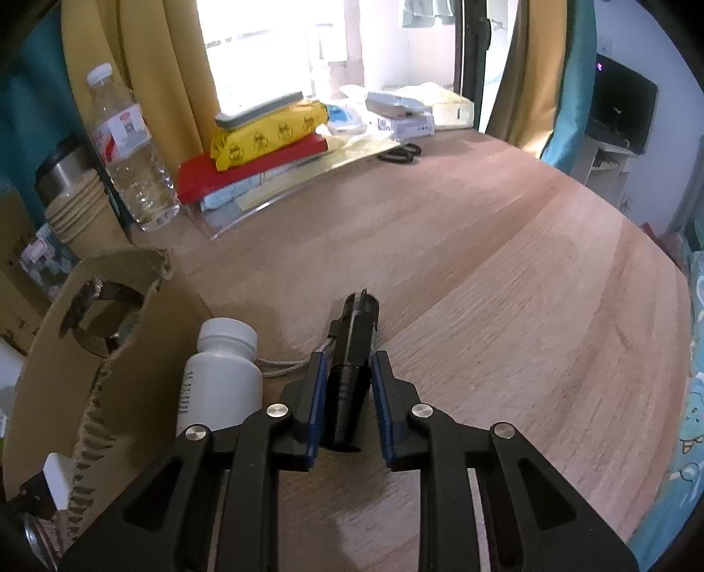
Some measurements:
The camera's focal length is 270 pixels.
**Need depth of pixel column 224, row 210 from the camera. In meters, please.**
0.265 m

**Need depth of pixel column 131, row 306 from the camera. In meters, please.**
0.179 m

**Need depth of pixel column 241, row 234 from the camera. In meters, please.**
0.233 m

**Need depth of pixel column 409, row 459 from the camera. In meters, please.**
0.060 m

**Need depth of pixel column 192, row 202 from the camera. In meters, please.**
0.254 m

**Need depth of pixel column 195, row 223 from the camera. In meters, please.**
0.259 m

